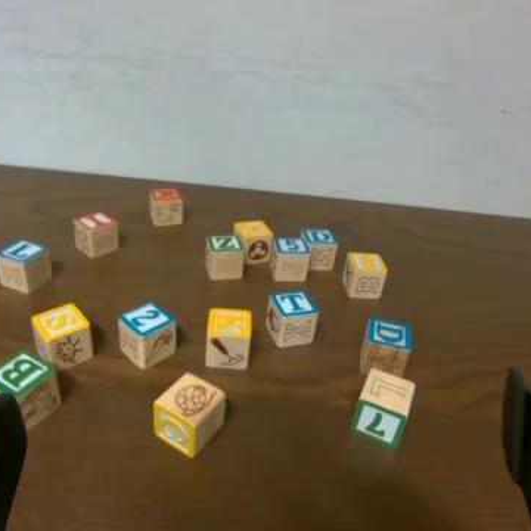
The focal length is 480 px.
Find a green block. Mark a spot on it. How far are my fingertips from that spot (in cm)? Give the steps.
Where the fingertips would meet: at (258, 439), depth ~ 9.5 cm
Green block: at (376, 422), depth ~ 29.4 cm
Ahead = object depth - fingertip depth = 29.4 - 9.5 = 19.9 cm
Right of the fingertips ~ 7.2 cm
Down from the fingertips ~ 6.3 cm
Distance = sqrt(ahead**2 + right**2 + down**2) = sqrt(19.9**2 + 7.2**2 + 6.3**2) = 22.1 cm
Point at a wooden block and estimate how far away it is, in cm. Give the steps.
Location: (191, 404)
Opposite edges: (169, 443), (207, 383)
Apparent span = sqrt((207 - 169)**2 + (443 - 383)**2) = 71 px
True span ~ 4.0 cm
Depth = focal length * true span / apparent span = 480 * 4.0 / 71 = 27.0 cm
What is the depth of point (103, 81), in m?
0.554
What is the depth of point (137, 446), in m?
0.279
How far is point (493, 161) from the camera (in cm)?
59.5
